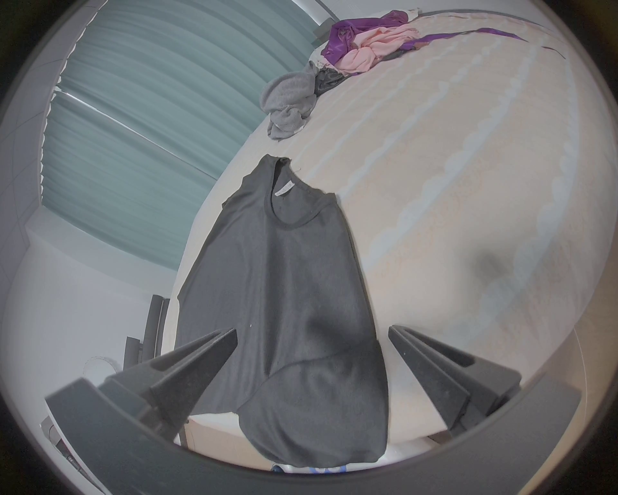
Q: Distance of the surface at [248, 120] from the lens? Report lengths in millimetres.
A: 1193
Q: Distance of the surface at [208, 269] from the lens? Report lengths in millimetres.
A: 364
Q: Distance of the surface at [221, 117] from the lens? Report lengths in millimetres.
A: 1099
